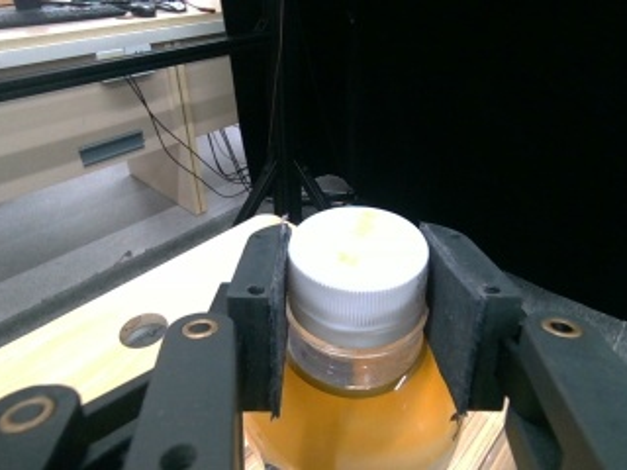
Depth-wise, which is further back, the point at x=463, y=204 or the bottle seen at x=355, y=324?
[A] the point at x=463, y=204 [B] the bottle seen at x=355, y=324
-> [A] the point at x=463, y=204
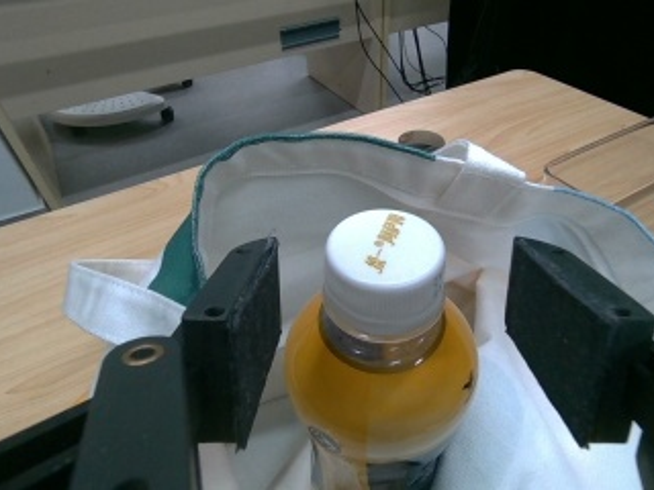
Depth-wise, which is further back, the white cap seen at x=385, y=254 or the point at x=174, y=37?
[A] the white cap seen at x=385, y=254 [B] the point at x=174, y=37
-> [B] the point at x=174, y=37
